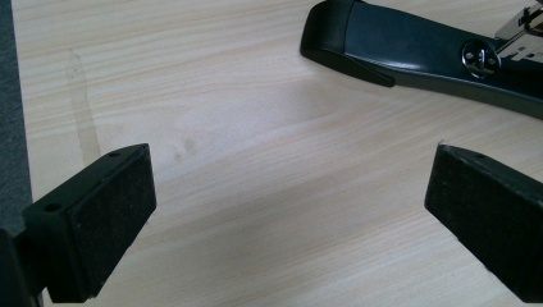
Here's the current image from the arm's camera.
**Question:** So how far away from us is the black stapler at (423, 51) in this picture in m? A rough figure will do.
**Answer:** ~0.17 meters

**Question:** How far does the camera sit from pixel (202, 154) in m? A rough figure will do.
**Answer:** ~0.16 meters

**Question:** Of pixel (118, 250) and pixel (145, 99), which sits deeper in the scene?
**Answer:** pixel (145, 99)

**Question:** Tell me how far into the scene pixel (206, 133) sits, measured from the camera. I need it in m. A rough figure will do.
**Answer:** ~0.16 meters

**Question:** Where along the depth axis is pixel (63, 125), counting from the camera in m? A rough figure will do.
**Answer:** ~0.15 meters

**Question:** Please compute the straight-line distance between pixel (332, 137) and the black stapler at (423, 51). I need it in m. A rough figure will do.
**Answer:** ~0.08 meters

